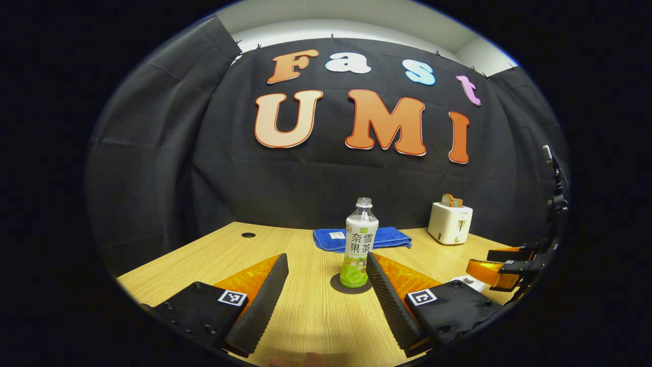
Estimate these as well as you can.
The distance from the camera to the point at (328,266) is 0.385 metres.
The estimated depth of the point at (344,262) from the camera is 0.295 metres.
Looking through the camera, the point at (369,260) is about 0.134 metres away.
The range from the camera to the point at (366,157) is 0.667 metres.
